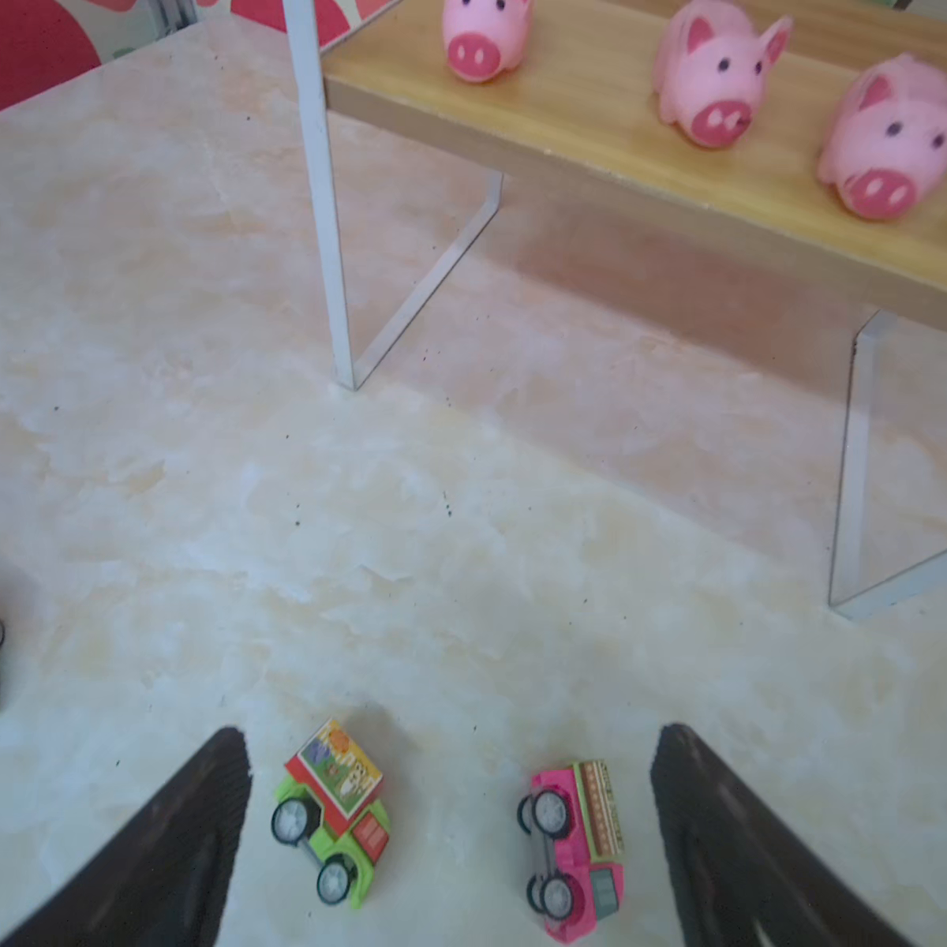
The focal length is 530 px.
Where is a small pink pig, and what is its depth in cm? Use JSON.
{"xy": [903, 126], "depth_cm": 14.2}
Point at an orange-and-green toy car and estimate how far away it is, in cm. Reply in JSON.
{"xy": [329, 820], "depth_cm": 18.3}
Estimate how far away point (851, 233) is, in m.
0.153
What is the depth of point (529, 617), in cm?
25.3
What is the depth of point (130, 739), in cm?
21.7
